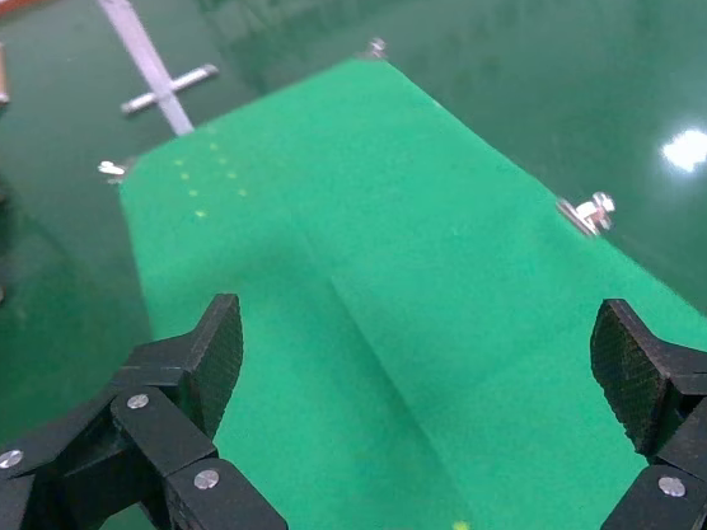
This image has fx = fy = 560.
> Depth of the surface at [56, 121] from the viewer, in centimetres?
Around 297.9 centimetres.
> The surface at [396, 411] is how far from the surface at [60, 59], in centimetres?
Around 377.6 centimetres.
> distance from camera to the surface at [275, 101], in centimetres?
Maybe 116.8 centimetres.
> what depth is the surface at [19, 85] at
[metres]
The depth is 3.460 metres.
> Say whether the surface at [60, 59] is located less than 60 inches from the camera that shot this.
No
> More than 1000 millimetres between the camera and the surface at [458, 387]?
No
